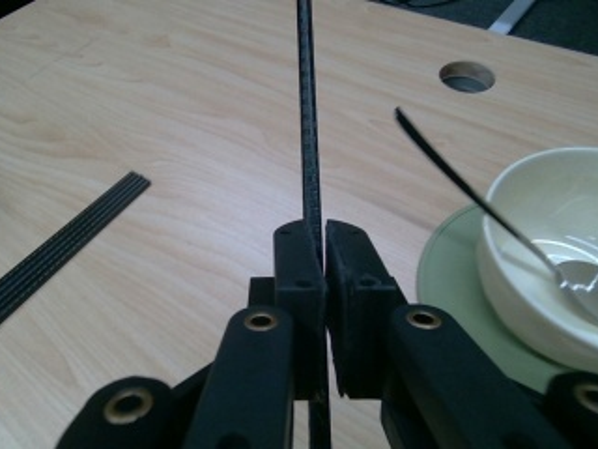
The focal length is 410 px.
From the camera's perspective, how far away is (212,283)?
27.1 cm

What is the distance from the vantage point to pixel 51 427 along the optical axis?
222 mm

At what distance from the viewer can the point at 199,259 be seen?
282 millimetres

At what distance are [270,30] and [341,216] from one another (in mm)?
266

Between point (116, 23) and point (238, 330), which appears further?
point (116, 23)

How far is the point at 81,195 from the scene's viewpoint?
0.32m

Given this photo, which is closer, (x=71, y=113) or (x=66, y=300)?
(x=66, y=300)

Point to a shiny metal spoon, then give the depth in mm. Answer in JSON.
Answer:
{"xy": [597, 285], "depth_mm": 227}

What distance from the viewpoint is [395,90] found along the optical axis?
1.237 ft

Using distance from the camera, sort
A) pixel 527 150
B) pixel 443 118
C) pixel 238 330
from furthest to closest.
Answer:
pixel 443 118 > pixel 527 150 > pixel 238 330

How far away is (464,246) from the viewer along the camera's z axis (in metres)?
0.27

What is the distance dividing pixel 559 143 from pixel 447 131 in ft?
0.28

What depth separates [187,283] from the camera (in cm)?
27.1

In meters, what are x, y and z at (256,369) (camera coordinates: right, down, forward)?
(-0.006, 0.021, 0.058)

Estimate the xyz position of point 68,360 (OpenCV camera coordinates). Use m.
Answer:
(-0.143, 0.084, 0.244)

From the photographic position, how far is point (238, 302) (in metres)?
0.26

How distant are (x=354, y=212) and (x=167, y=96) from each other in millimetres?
224

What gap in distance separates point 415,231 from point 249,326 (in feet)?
0.78
